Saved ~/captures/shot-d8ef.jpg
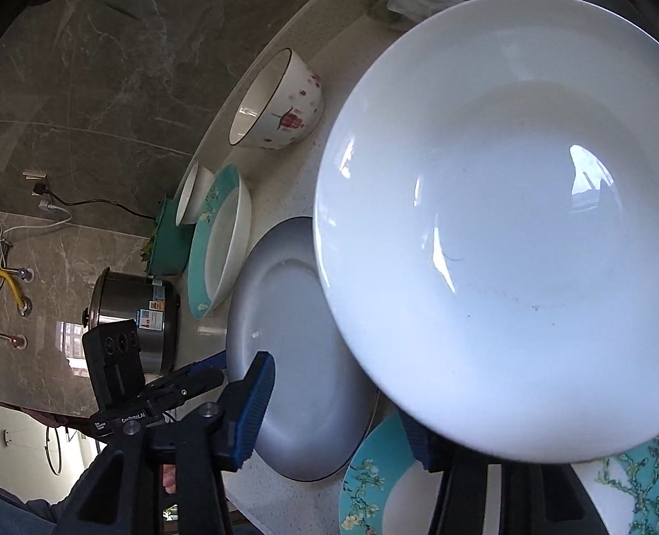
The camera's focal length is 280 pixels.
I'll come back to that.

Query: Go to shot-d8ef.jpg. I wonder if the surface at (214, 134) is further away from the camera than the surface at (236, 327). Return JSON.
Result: {"value": true}
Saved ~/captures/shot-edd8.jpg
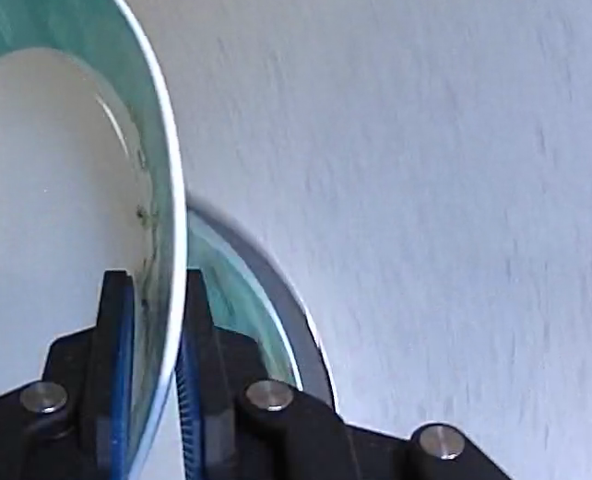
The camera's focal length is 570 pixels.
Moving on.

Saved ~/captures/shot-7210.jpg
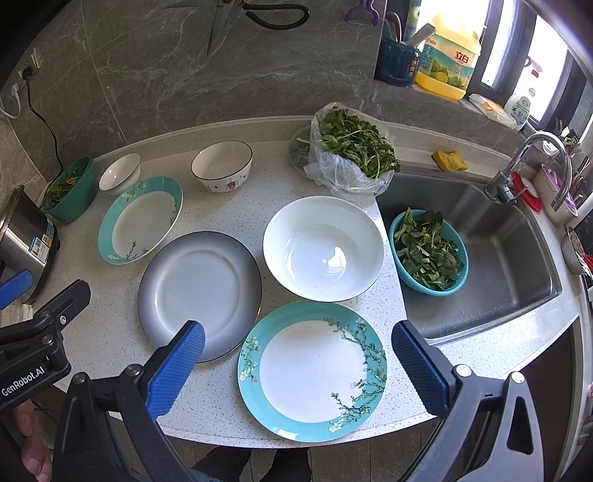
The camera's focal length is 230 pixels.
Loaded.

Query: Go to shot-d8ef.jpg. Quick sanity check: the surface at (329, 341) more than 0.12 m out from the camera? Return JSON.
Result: {"value": true}
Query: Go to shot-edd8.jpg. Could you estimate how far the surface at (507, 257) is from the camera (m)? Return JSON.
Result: {"value_m": 0.183}
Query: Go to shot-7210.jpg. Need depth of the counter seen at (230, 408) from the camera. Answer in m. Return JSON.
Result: {"value_m": 0.274}
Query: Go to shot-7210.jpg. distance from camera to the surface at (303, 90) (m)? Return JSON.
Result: {"value_m": 0.464}
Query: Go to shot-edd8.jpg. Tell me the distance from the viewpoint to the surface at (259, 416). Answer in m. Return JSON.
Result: {"value_m": 0.077}
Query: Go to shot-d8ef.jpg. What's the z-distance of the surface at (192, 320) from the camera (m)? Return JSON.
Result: {"value_m": 0.446}
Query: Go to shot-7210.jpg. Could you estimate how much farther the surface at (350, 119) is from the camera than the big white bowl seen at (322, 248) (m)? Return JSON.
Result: {"value_m": 0.079}
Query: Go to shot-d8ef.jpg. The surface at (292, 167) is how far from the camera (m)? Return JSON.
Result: {"value_m": 0.254}
